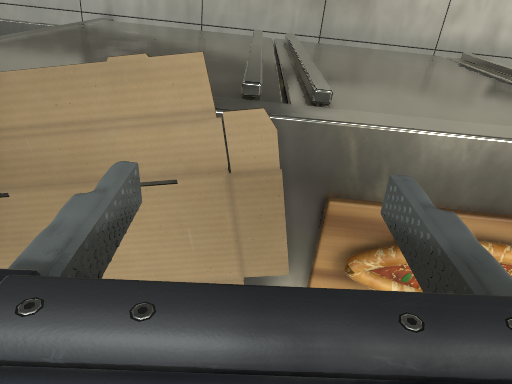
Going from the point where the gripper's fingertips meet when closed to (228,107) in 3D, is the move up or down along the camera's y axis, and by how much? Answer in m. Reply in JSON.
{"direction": "up", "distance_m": 0.074}

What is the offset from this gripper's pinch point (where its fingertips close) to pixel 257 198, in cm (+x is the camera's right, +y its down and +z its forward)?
(-0.2, 0.8, 19.9)

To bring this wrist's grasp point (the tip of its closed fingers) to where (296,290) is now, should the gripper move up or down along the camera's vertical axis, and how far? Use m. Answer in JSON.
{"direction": "down", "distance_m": 0.022}

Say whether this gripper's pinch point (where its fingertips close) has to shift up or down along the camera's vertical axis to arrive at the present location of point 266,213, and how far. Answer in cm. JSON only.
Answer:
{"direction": "down", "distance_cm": 2.3}

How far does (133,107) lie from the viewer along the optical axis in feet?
1.055

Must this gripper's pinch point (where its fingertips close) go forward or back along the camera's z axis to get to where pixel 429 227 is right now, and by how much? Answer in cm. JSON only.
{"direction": "back", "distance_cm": 3.9}

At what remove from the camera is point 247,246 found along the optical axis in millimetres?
390

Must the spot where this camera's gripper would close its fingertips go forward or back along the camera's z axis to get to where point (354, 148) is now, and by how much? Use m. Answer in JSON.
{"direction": "forward", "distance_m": 0.175}

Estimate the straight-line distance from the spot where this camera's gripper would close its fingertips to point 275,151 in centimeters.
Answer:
17.9

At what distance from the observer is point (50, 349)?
61 mm

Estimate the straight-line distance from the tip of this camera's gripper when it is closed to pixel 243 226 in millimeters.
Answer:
218

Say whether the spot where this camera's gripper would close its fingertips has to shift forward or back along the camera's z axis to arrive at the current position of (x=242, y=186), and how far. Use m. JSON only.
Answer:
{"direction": "forward", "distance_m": 0.193}

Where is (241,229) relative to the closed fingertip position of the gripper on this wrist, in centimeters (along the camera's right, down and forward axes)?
(-1.8, 4.0, 21.7)

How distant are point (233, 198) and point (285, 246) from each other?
78 mm

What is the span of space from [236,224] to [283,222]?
4.8cm

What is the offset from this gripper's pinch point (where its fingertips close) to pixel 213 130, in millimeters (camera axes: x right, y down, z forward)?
(-41, -53, 166)

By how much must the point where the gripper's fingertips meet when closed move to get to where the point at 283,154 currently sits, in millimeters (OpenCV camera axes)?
(22, -33, 179)

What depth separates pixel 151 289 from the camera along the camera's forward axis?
0.074 m

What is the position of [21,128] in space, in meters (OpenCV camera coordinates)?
(-0.209, -0.057, 0.333)

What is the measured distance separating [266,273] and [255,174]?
12.0 centimetres
